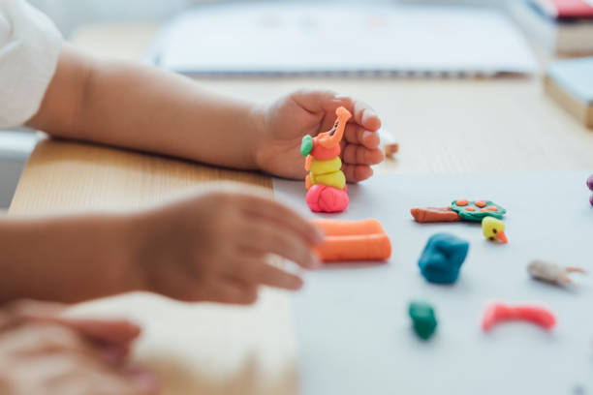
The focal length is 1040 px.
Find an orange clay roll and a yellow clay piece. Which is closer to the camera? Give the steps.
Orange clay roll: pixel (355, 248), depth ≈ 58.0 cm
Yellow clay piece: pixel (329, 179), depth ≈ 63.8 cm
Compare the depths: 58.0 < 63.8
Closer to the camera: orange clay roll
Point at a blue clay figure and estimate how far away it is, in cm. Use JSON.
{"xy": [443, 258], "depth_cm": 55.7}
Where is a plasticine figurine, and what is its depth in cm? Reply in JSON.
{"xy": [326, 167], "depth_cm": 63.9}
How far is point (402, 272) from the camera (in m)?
0.570
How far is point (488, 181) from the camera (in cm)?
67.9
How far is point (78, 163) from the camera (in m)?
0.687
